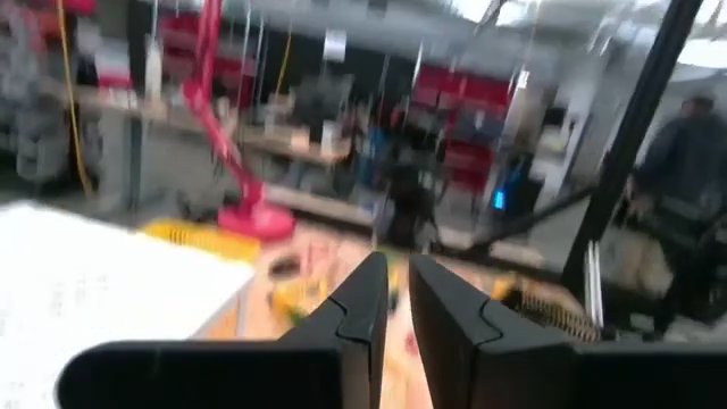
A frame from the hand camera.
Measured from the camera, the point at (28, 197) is 2.4m away.
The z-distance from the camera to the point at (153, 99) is 2.3m.
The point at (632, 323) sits 0.7m from the camera.
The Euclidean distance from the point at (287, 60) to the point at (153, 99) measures 1.8m.
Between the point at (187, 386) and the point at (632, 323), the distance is 0.9m.
